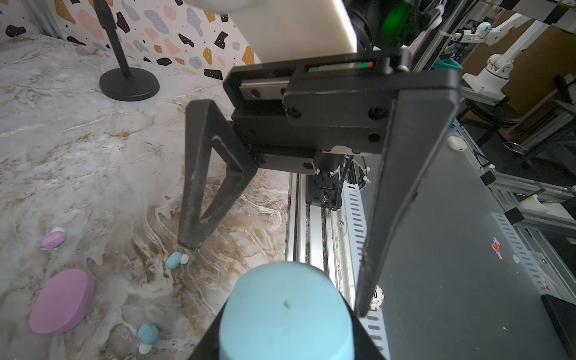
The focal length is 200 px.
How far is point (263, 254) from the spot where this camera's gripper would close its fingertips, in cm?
22.7

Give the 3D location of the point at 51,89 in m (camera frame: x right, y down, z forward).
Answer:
(-0.479, -0.194, 0.415)

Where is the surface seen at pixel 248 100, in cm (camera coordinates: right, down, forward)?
(-2.3, -5.3, 12.9)

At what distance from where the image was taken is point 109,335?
225 mm

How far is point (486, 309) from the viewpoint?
1.109ft

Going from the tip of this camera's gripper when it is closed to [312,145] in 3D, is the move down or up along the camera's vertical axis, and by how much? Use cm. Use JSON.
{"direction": "up", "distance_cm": 7.9}

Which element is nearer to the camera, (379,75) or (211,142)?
(379,75)

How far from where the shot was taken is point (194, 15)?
1.738 feet

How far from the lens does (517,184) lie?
1.798 ft

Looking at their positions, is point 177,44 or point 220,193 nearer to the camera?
point 220,193

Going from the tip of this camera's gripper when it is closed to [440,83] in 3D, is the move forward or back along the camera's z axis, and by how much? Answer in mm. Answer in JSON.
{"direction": "back", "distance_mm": 24}

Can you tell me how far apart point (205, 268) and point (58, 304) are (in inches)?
5.76

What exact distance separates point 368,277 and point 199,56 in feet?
2.35

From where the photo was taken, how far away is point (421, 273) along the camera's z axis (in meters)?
0.35

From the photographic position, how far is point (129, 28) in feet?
1.82

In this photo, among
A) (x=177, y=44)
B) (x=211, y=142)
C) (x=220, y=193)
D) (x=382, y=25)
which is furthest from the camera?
(x=177, y=44)

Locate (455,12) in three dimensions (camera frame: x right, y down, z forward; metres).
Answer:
(0.413, -0.399, 0.486)

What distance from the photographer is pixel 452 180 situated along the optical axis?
526 mm

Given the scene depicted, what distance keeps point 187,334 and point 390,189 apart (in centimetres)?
27.8

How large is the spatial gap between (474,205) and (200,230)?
628 mm

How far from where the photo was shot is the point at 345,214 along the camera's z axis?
393mm

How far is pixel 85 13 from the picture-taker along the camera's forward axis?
1.763ft

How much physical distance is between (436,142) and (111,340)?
1.100 feet

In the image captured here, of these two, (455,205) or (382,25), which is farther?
(455,205)

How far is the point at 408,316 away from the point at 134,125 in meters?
0.58

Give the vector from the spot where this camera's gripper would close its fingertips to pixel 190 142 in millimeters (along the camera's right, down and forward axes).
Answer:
(-53, -76, 21)

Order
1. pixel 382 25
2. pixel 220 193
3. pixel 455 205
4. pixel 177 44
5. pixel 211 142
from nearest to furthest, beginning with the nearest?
pixel 211 142
pixel 220 193
pixel 382 25
pixel 455 205
pixel 177 44
